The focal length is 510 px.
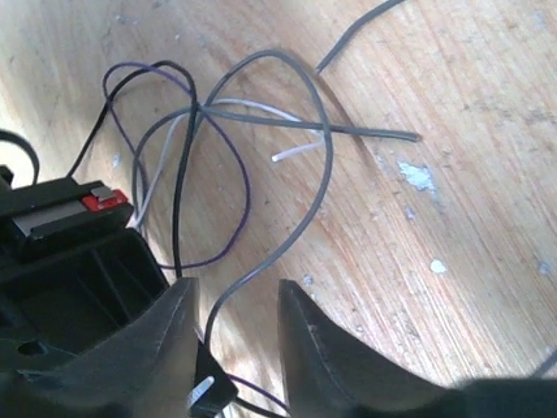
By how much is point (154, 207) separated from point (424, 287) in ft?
0.475

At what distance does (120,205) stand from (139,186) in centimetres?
8.0

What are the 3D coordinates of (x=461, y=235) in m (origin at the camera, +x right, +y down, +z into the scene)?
(0.067, 0.010, 0.190)

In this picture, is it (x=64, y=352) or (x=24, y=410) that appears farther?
(x=64, y=352)

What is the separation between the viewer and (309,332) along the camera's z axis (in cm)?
10.0

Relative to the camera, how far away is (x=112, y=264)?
186mm

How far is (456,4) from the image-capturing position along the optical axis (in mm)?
194

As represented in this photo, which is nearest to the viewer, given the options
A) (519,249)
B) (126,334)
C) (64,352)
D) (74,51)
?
(126,334)

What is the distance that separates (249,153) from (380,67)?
0.070 metres

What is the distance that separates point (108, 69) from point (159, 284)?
152mm

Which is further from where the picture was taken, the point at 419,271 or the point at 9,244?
the point at 419,271

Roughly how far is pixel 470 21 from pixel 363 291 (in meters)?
0.109

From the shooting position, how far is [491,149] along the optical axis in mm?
186

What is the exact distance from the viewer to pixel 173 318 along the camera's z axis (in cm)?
10.6

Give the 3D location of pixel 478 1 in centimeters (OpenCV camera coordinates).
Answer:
(7.2, -7.5, 19.0)

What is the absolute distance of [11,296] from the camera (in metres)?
0.157

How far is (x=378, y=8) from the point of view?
0.683ft

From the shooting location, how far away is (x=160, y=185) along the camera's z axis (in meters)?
0.266

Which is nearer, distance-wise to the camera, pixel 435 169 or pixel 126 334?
pixel 126 334

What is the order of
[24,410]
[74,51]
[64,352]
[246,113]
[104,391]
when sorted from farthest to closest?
[74,51] → [246,113] → [64,352] → [104,391] → [24,410]

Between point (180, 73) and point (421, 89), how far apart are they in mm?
124

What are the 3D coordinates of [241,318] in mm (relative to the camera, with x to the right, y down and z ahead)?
(-18, 51, 238)

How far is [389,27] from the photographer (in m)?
0.207
